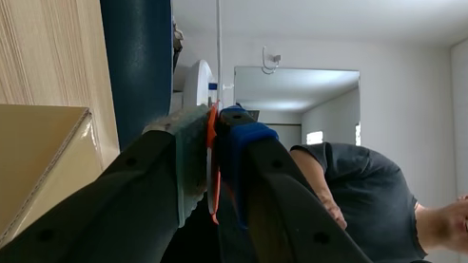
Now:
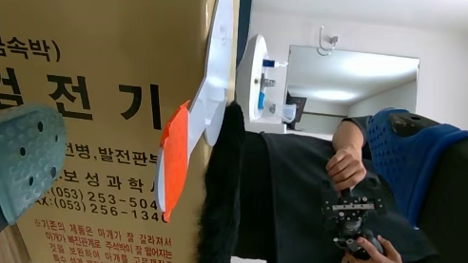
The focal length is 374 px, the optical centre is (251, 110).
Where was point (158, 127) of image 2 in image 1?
out of view
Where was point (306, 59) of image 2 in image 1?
[253, 77]
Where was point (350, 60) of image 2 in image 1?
[295, 75]
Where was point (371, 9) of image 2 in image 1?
[310, 26]
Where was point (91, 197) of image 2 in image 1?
out of view
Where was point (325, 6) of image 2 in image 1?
[266, 25]
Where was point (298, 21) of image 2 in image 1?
[241, 41]
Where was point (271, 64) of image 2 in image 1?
[216, 87]
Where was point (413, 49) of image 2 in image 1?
[354, 62]
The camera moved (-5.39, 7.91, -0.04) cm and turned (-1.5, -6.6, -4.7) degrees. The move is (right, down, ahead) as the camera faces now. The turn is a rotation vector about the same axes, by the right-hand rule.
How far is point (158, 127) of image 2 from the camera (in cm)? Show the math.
In image 1: out of view, so can't triangulate
Depth ≈ 14.7 cm
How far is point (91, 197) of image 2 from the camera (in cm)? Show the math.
In image 1: out of view, so can't triangulate
Depth ≈ 17.2 cm
